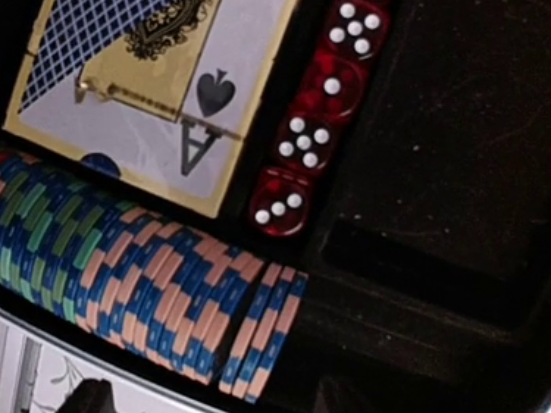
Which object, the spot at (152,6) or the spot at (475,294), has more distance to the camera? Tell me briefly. The spot at (475,294).
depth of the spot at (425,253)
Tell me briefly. About 5.9 inches from the camera.
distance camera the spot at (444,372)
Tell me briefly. Roughly 6.4 inches from the viewpoint.
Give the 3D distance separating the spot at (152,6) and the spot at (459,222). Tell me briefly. Best guess: 4.3 inches.
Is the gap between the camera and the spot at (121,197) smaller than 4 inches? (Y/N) N
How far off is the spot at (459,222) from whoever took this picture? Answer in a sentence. The depth is 5.8 inches.
